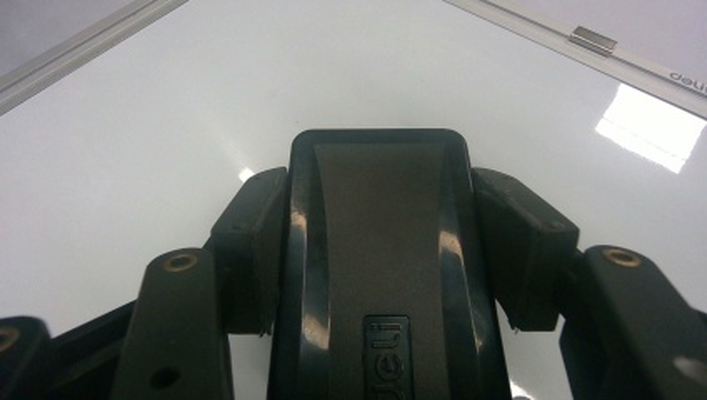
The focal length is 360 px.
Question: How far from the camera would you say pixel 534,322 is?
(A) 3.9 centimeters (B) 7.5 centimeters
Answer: B

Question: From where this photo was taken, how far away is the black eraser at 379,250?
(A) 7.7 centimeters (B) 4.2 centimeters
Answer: A

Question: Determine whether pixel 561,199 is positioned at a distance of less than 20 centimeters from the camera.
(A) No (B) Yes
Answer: B

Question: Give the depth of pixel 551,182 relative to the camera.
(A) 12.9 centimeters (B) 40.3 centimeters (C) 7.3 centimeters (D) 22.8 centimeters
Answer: A

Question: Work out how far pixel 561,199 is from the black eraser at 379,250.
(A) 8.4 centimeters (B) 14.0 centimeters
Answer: A

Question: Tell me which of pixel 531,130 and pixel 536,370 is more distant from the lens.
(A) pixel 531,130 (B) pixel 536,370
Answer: A

